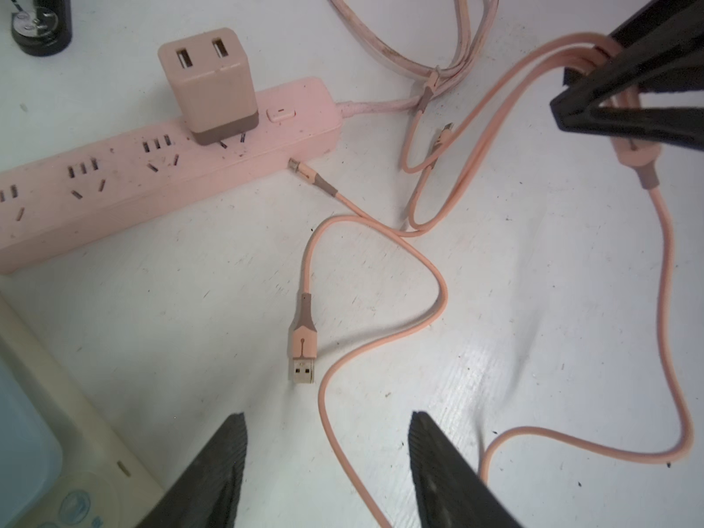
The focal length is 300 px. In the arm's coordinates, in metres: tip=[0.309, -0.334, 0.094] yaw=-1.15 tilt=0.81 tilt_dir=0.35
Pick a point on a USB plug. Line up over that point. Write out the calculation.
USB plug: at (303, 361)
Where the gripper would land: (320, 402)
Offset right in the picture ~ -0.011 m
Offset up in the picture ~ 0.022 m
Picture right, in the arm's axes = (cos(yaw), sin(yaw)) = (cos(-1.15), sin(-1.15)) = (0.408, -0.913)
Picture up, in the arm's axes = (-sin(yaw), cos(yaw)) = (0.913, 0.408)
Move = offset right * picture right + offset up * picture up = -0.011 * (0.408, -0.913) + 0.022 * (0.913, 0.408) = (0.016, 0.019) m
Goal = tip + move = (0.309, -0.334) + (0.016, 0.019) = (0.325, -0.315) m
Length of the move = sqrt(0.016**2 + 0.019**2) = 0.025 m
Lined up before the move (within 0.02 m)? 0.025 >= 0.02, so no
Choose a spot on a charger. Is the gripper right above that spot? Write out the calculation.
Charger: at (210, 87)
Where the gripper would land: (320, 402)
Offset right in the picture ~ -0.060 m
Offset up in the picture ~ 0.145 m
Picture right, in the arm's axes = (cos(yaw), sin(yaw)) = (cos(-1.15), sin(-1.15)) = (0.408, -0.913)
Picture up, in the arm's axes = (-sin(yaw), cos(yaw)) = (0.913, 0.408)
Move = offset right * picture right + offset up * picture up = -0.060 * (0.408, -0.913) + 0.145 * (0.913, 0.408) = (0.108, 0.114) m
Goal = tip + move = (0.309, -0.334) + (0.108, 0.114) = (0.417, -0.220) m
Length of the move = sqrt(0.108**2 + 0.114**2) = 0.157 m
Lined up (within 0.02 m)? 0.157 >= 0.02, so no
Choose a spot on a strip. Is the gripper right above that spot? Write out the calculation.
Strip: at (119, 183)
Where the gripper would land: (320, 402)
Offset right in the picture ~ -0.118 m
Offset up in the picture ~ 0.113 m
Picture right, in the arm's axes = (cos(yaw), sin(yaw)) = (cos(-1.15), sin(-1.15)) = (0.408, -0.913)
Picture up, in the arm's axes = (-sin(yaw), cos(yaw)) = (0.913, 0.408)
Move = offset right * picture right + offset up * picture up = -0.118 * (0.408, -0.913) + 0.113 * (0.913, 0.408) = (0.055, 0.154) m
Goal = tip + move = (0.309, -0.334) + (0.055, 0.154) = (0.364, -0.180) m
Length of the move = sqrt(0.055**2 + 0.154**2) = 0.164 m
Lined up (within 0.02 m)? 0.164 >= 0.02, so no
